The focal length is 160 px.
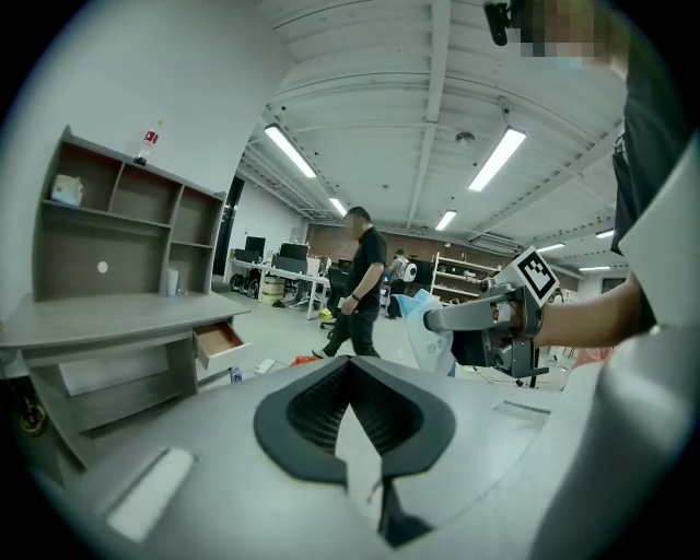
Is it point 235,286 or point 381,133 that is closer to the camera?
point 381,133

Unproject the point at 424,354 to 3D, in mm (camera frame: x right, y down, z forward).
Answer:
(95, 101, 185)

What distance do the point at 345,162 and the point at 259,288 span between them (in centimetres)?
297.8

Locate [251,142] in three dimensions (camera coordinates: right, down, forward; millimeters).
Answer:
(-1538, -2071, 1946)

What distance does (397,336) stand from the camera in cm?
281.2

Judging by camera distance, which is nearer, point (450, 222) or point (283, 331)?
point (283, 331)

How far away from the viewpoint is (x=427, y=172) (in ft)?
7.88

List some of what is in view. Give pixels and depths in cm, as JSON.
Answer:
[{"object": "drawer", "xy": [217, 341], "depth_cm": 60.4}]

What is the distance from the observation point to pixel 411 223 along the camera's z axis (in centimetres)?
458.8

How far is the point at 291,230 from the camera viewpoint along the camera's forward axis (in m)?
5.25

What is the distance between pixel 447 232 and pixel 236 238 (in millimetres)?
5774

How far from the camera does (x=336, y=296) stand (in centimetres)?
227.2

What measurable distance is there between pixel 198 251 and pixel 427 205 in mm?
4189

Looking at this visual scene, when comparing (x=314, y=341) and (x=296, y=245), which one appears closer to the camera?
(x=314, y=341)

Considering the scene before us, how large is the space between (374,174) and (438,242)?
291.2 cm

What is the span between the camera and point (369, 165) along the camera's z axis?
263.4 cm

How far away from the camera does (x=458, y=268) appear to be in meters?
4.20

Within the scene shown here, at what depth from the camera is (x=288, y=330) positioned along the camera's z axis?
220.3cm
